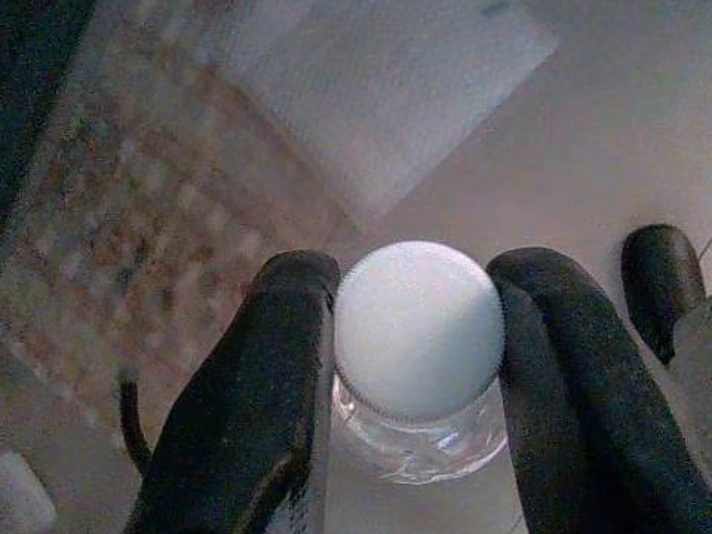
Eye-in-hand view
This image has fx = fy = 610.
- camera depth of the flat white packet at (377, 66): 64.5cm
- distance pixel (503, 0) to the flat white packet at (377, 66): 14.6cm
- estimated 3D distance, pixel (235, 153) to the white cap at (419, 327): 66.8cm
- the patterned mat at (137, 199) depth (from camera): 77.4cm
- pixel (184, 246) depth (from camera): 75.7cm
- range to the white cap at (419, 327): 8.6cm
